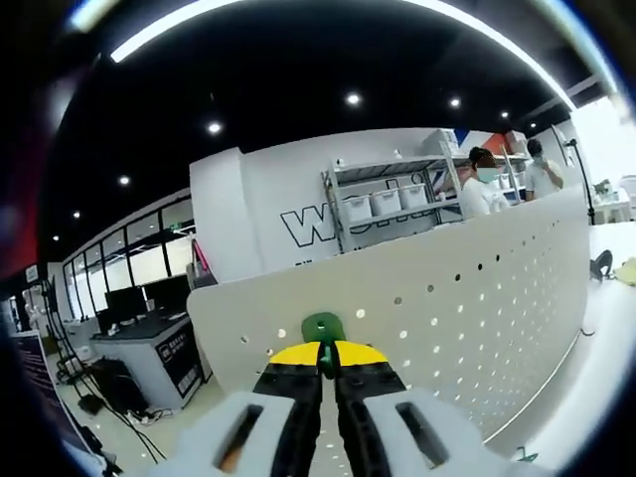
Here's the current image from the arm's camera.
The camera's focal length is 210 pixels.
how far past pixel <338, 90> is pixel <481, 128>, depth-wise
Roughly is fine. 0.7 metres.
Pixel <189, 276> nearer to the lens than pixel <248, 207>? Yes.
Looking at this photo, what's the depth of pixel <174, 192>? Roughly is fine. 2.8 metres.
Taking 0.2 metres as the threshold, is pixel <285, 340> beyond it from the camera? No.
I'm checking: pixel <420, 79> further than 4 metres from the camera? No.
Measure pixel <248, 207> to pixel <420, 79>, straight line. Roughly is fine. 2.9 metres.
